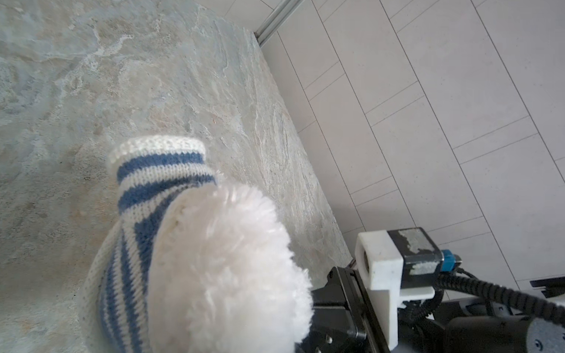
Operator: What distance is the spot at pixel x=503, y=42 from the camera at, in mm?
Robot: 613 mm
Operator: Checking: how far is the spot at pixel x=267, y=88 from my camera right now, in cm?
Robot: 72.9 cm
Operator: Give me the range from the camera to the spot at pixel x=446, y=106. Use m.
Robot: 0.663 m
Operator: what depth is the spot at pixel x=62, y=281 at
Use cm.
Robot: 20.2 cm
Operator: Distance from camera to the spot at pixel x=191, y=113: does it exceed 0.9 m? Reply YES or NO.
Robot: NO
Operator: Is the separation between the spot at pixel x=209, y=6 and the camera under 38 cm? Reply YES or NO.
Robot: NO
